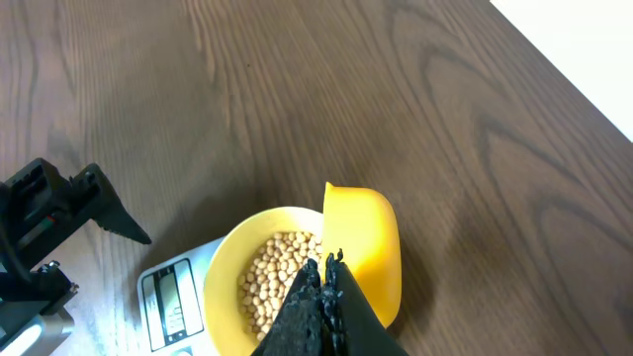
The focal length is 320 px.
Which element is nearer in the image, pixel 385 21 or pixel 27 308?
pixel 27 308

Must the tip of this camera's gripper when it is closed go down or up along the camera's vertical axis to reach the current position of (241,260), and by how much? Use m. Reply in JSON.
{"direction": "down", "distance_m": 0.035}

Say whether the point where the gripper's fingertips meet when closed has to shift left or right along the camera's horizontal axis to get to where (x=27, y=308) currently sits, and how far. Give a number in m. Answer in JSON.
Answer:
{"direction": "left", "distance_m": 0.144}

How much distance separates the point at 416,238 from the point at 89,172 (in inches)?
11.16

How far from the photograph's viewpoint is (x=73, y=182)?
244 mm

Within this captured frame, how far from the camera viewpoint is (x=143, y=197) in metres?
0.365

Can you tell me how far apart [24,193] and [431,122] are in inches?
13.98

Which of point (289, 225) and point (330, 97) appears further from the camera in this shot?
point (330, 97)

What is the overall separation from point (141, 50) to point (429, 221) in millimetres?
445

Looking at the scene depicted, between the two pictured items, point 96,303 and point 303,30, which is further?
point 303,30

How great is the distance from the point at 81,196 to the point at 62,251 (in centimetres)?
18.8

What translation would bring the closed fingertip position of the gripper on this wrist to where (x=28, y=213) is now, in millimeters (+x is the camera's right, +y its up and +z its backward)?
(-177, 12, -103)

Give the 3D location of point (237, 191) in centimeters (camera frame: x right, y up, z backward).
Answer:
(-8.2, -1.7, -35.0)

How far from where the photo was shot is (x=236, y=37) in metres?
0.436

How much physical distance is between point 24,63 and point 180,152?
0.332 metres

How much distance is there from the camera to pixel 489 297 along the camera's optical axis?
0.277 meters

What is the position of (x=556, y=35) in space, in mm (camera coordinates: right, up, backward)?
(255, 148, -333)

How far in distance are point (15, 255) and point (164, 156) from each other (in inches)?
8.24

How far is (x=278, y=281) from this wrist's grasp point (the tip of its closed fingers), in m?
0.175

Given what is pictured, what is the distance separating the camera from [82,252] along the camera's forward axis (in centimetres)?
35.1

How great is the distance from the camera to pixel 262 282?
10.29 inches

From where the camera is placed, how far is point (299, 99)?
1.257ft

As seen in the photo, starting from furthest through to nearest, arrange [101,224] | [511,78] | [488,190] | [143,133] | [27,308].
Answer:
[143,133] → [511,78] → [488,190] → [101,224] → [27,308]

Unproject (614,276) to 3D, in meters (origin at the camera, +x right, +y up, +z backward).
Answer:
(0.255, -0.085, -0.269)

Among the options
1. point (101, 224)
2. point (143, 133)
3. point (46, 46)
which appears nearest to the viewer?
point (101, 224)

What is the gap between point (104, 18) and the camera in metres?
0.494

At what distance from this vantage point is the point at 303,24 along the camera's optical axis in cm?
42.8
